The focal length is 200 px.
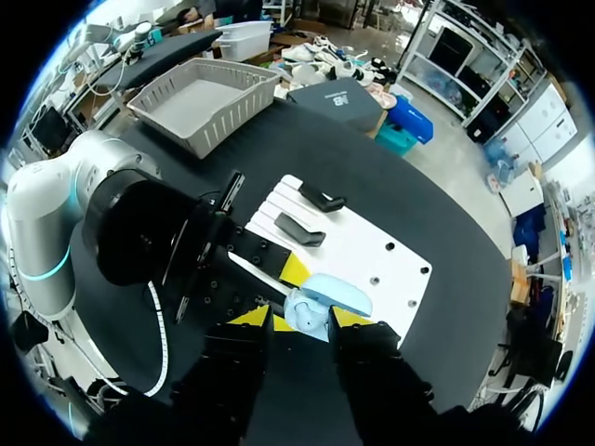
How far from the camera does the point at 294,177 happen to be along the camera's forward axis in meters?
0.31

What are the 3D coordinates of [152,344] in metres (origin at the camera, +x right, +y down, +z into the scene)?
(-0.242, 0.180, 0.210)

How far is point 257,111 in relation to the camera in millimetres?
357

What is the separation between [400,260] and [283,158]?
0.859ft

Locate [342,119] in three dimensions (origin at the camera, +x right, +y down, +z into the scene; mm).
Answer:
(135, -375, 558)

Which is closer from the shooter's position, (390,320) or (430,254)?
(390,320)

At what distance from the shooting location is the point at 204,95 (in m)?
0.38

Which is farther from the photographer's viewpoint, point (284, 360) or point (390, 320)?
point (390, 320)

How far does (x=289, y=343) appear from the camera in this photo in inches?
9.49

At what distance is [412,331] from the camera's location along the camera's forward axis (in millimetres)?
258

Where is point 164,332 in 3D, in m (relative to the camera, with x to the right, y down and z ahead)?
(-0.211, 0.152, 0.218)

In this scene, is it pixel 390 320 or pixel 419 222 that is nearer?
pixel 390 320

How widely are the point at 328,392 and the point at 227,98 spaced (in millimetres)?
629

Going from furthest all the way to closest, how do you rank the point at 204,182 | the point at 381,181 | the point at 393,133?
the point at 393,133 → the point at 381,181 → the point at 204,182

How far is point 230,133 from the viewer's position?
333 mm

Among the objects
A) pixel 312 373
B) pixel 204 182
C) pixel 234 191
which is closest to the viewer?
pixel 234 191

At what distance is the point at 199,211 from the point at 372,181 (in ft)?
0.97

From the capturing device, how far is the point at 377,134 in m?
0.99

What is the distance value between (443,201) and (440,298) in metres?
0.21

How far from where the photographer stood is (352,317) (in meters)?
0.09

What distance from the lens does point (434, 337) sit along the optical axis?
256mm

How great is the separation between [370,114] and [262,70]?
44.3 cm

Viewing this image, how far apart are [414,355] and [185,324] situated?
1.214 feet
